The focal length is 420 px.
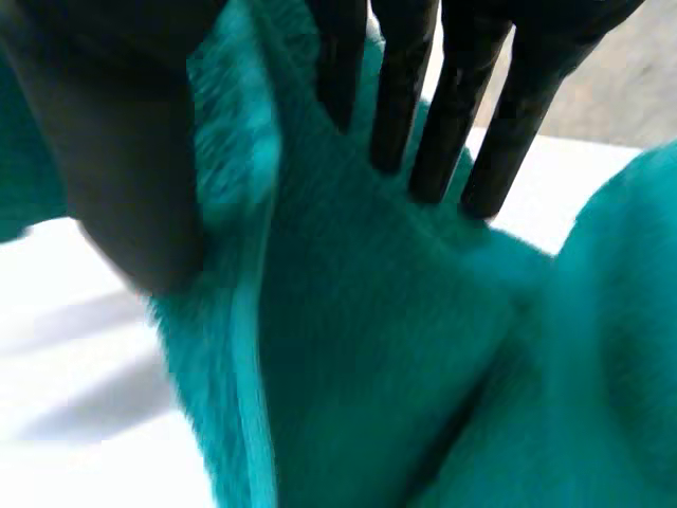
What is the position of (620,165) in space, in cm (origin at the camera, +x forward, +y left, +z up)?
(50.5, -34.9, 10.4)

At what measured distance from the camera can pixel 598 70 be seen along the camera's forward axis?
571mm

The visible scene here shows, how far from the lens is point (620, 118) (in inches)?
22.10

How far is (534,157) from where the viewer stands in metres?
0.577

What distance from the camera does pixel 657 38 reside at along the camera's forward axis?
1.646 ft

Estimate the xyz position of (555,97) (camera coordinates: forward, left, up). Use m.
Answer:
(0.636, -0.340, 0.235)

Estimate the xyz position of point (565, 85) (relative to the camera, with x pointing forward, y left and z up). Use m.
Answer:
(0.617, -0.345, 0.247)

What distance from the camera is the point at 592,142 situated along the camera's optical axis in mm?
603

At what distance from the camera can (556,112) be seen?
0.641 m

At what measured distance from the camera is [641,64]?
52.3cm

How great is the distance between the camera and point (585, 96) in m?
0.595

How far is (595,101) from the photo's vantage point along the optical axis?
23.02 inches
